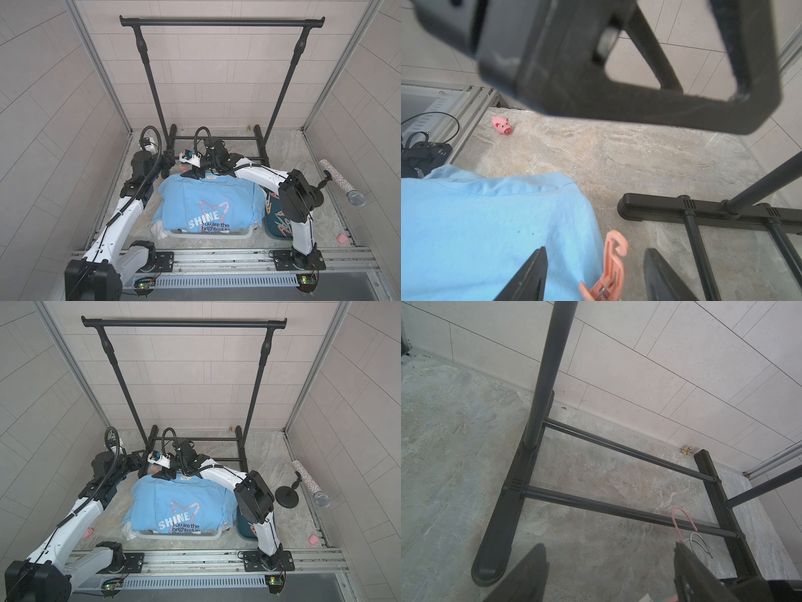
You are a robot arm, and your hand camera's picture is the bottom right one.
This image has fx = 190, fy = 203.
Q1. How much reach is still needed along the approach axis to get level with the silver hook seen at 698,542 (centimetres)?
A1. about 23.6 centimetres

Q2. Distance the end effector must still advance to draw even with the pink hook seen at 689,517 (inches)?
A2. about 10.0 inches

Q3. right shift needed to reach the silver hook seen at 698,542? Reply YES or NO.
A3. YES

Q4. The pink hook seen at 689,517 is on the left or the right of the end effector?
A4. right

